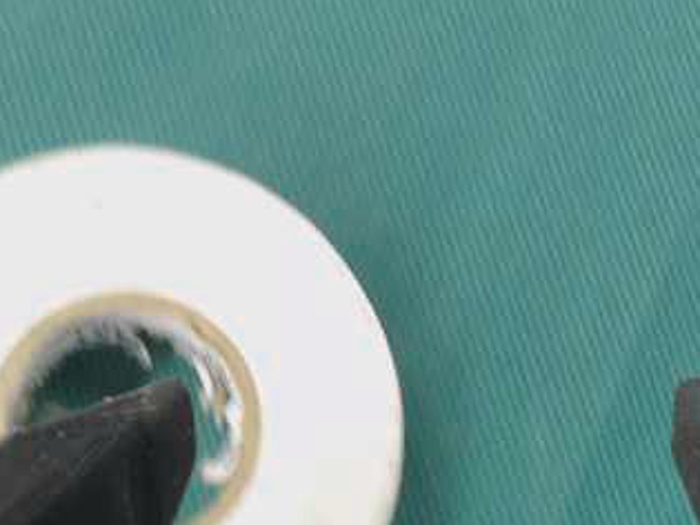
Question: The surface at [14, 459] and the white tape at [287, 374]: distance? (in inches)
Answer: 3.1

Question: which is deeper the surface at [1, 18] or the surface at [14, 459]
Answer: surface at [1, 18]

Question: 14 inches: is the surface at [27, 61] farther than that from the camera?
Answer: no

